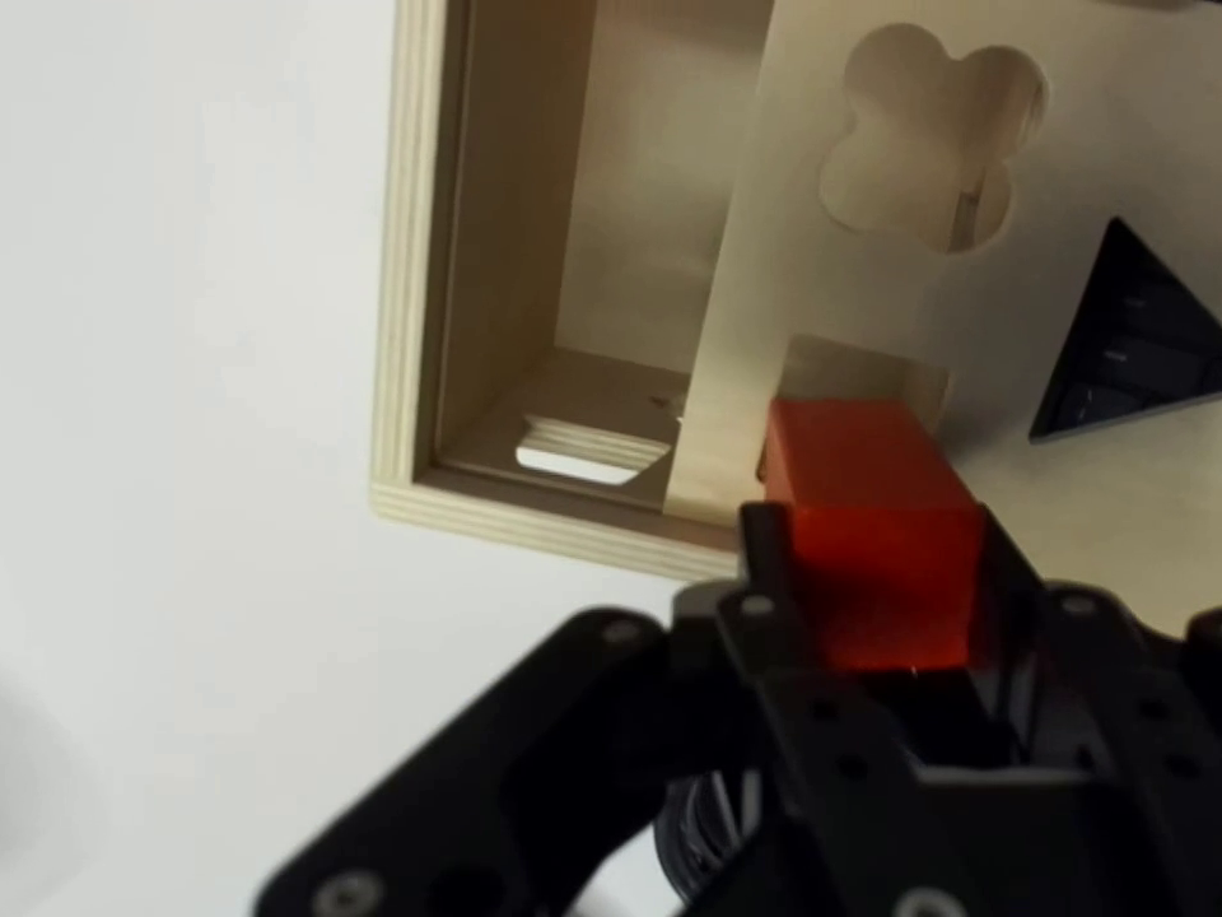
Quick check: the red rectangular block at x=881, y=561 wider than 5 cm? (Y/N)
N.
How far from the camera would you say the red rectangular block at x=881, y=561 is in cm?
~15.0 cm.
